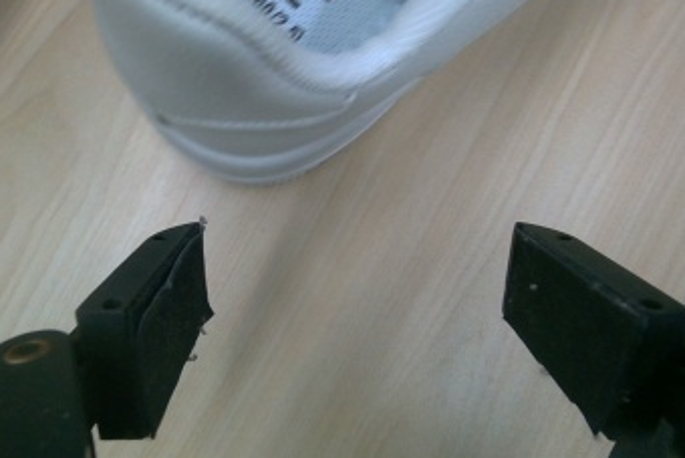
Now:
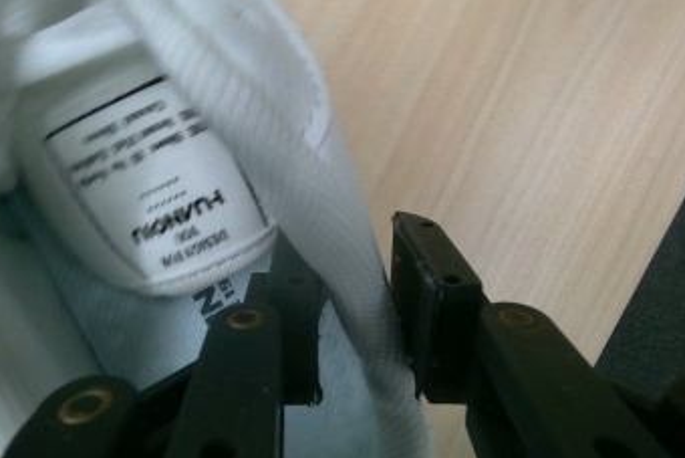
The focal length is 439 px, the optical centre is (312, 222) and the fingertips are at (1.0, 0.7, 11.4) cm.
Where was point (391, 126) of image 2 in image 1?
[482, 103]
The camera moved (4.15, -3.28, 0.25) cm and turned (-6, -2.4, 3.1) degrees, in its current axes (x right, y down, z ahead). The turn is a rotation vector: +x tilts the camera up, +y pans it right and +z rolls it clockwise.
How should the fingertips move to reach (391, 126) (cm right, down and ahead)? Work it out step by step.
Same point in image 1: (482, 103)
Lens distortion: small
With the camera's turn undone = (482, 103) rotated by (6, 2.4, -3.1) degrees = (502, 39)
Disparity in x = 502 − 391 = 111 px
Pixels from centre = 502 − 312 = 190 px
Depth = (focal length × move right − pixels from centre × move ahead) / disparity = (439 × 4.15 − 190 × 0.25) / 111 = (1821.85 − 47.5) / 111 = 1774.35 / 111 = 16.0 cm
Right of the camera = (x − centre x) × depth / focal length = (391 − 312) × 16.0 / 439 = 2.9 cm
Down from the camera = (y − centre y) × depth / focal length = (126 − 222) × 16.0 / 439 = -3.5 cm
Offset = (right, down, depth) − fingertips = (2.9, -3.5, 16.0) − (1.0, 0.7, 11.4) = (1.9, -4.2, 4.6) cm
Would the fingertips close on that exact spot? no
